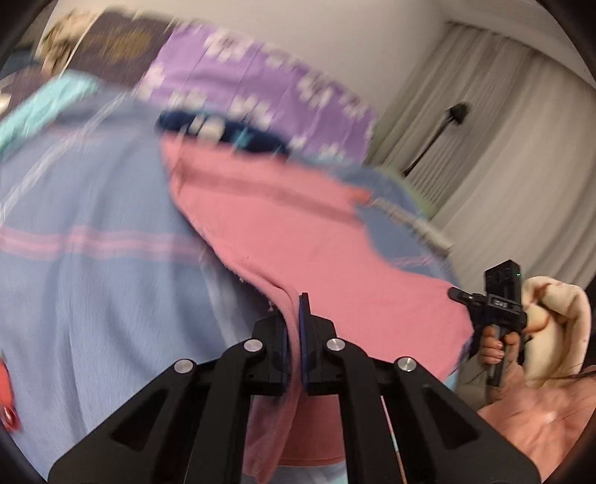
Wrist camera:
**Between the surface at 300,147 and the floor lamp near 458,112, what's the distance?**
102.4 cm

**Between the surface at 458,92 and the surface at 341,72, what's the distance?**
88.3 cm

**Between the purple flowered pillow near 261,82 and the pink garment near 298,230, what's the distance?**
104.7 cm

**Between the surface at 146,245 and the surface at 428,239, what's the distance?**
73.0 cm

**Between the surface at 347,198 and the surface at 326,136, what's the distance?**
87.4 cm

